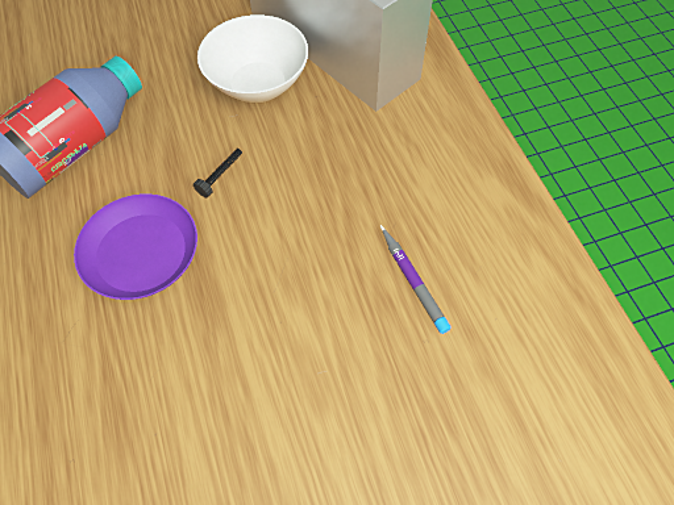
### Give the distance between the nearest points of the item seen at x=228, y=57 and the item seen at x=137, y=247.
approximately 9.3 centimetres

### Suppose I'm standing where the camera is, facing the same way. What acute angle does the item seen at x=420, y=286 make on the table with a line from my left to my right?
approximately 64°

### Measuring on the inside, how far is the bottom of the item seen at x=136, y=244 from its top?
approximately 1.1 centimetres

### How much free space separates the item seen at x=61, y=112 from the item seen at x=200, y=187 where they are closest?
approximately 7.7 centimetres

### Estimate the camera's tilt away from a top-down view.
approximately 29°

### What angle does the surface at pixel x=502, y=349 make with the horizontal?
approximately 0°

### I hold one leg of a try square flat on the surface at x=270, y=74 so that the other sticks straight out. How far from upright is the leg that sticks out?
approximately 0°

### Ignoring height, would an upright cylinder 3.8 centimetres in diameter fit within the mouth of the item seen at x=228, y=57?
yes

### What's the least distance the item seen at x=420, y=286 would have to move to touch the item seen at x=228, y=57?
approximately 13.0 centimetres

